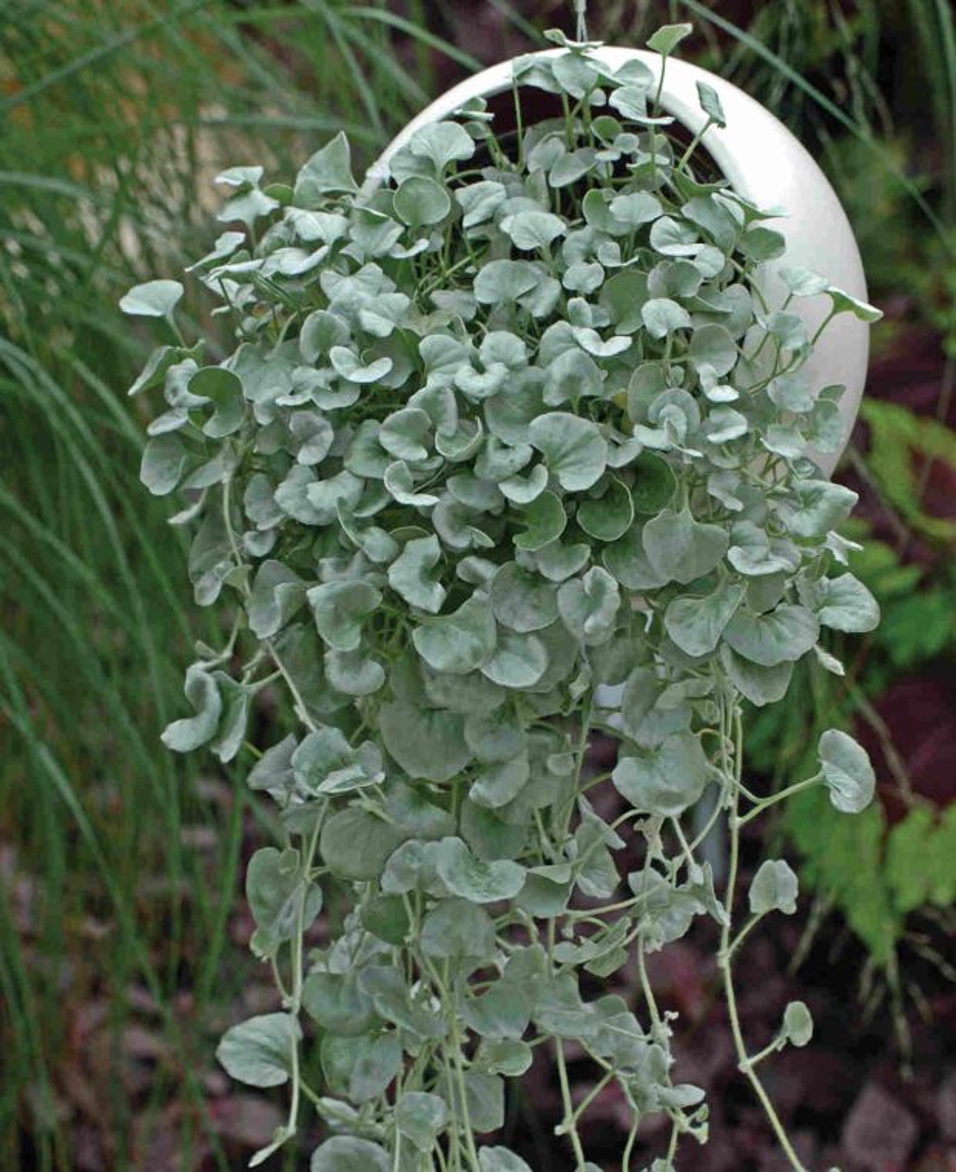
Estimate the camera's range to the white plastic pot. A rough figure will do.

0.87 m

How far from the camera would you say the green leaf at (663, 776) is? A rough figure will do.

0.79 m

Let me know the depth of the point at (560, 532). A rough figure will do.

0.78 m

Distance, the white plastic pot at (750, 176) to the green leaf at (663, 776)? A rough figure will do.

0.22 m

Give the 3D distance separating the trailing stem at (727, 932) and the point at (560, 532). A rough figure will do.

0.15 m

what is distance of the trailing stem at (727, 932) to the camera
A rough figure will do.

0.82 m

Depth to the point at (716, 636), please. A rough figure will do.

0.78 m

Does the point at (472, 560) lie beyond 0.5 m of the camera? (yes/no)

yes

